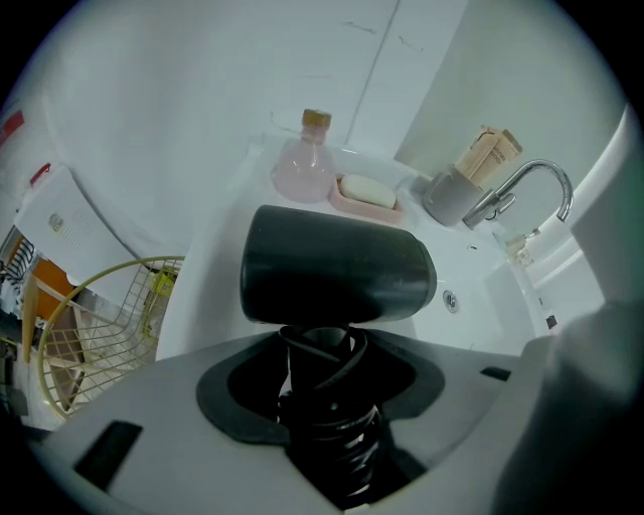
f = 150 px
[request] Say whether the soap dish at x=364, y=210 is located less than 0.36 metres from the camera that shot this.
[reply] Yes
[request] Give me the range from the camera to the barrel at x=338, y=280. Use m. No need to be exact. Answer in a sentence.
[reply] In camera coordinates, the barrel at x=338, y=280 has a depth of 0.08 metres.
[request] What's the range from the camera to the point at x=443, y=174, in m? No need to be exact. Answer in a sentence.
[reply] The point at x=443, y=174 has a depth from the camera of 0.19 metres.
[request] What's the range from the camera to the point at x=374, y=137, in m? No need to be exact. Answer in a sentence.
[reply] The camera is separated from the point at x=374, y=137 by 0.21 metres.
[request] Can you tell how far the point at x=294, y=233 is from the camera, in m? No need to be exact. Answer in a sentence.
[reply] In this image, the depth of the point at x=294, y=233 is roughly 0.08 metres.
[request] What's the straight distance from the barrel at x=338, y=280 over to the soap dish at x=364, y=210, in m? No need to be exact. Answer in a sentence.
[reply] A straight line from the barrel at x=338, y=280 to the soap dish at x=364, y=210 would be 0.15 metres long.
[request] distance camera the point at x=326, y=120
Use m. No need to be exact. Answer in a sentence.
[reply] From the lens, the point at x=326, y=120 is about 0.13 metres away.
